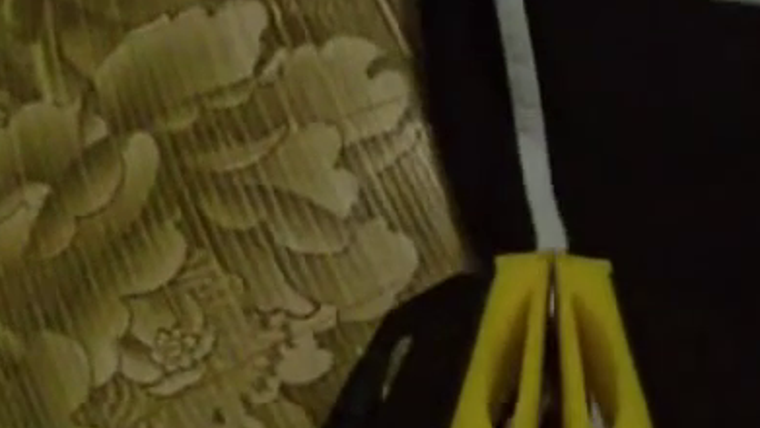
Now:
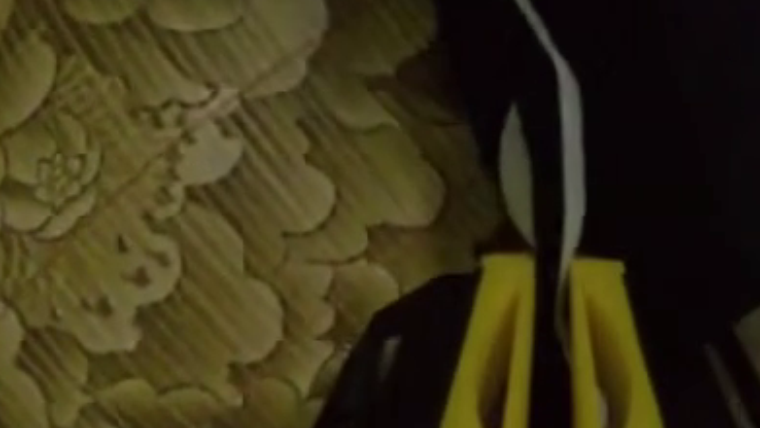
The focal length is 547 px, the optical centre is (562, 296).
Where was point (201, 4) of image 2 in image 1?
[314, 230]
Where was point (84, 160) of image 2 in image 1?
[199, 340]
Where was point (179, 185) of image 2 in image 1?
[275, 380]
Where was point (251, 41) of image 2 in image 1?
[352, 271]
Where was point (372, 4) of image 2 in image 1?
[454, 257]
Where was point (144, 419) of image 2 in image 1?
out of view
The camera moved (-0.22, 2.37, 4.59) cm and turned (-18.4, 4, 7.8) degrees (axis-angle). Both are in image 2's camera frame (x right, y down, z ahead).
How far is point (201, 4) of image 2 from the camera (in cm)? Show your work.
Same point in image 1: (314, 230)
Lens distortion: too large to triangulate
Estimated depth ≈ 15.6 cm
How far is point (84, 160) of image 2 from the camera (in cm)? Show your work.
Same point in image 1: (199, 340)
Lens distortion: too large to triangulate
Estimated depth ≈ 14.2 cm
